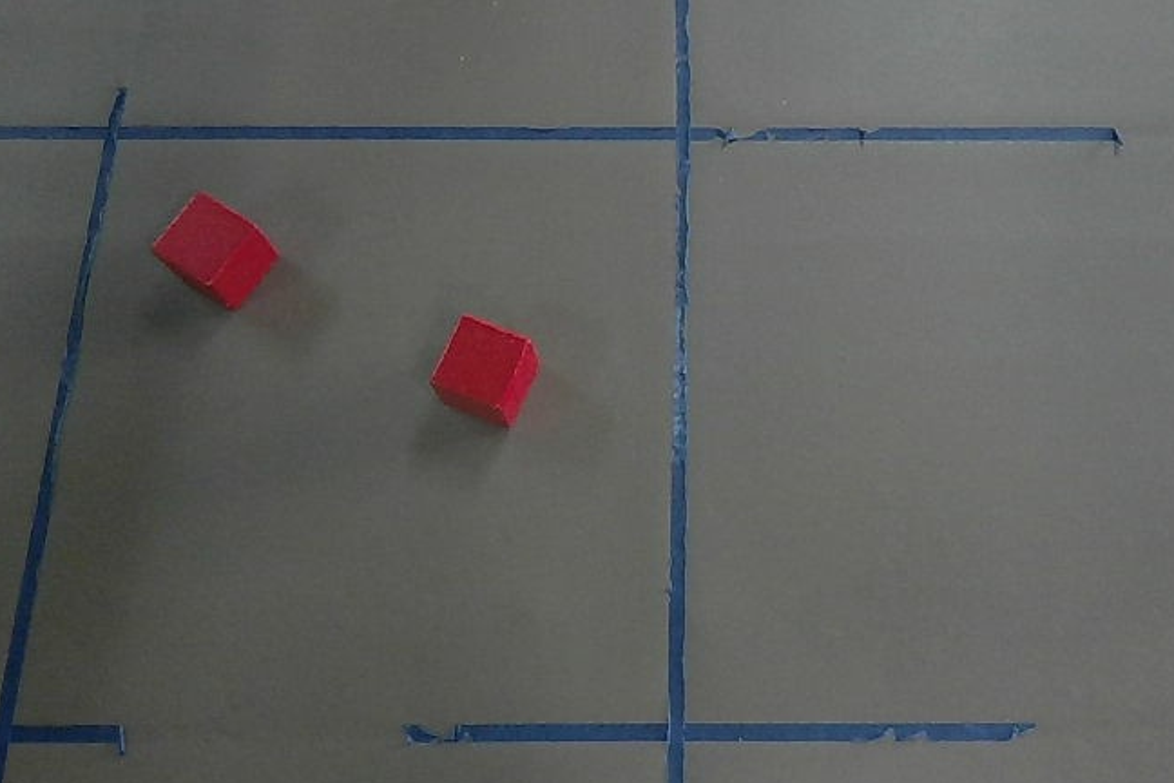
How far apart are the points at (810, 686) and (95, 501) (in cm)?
46.2
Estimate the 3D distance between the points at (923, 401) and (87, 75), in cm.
63.1
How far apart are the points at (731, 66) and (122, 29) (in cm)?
44.7
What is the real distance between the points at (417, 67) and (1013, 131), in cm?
43.1
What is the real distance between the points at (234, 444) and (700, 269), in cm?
32.4
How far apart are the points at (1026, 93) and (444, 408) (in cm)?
46.2
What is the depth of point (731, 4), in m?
0.936
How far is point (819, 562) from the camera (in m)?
0.790
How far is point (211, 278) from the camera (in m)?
0.815
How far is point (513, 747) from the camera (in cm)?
75.2
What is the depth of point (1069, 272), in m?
0.863
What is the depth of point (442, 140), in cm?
89.8
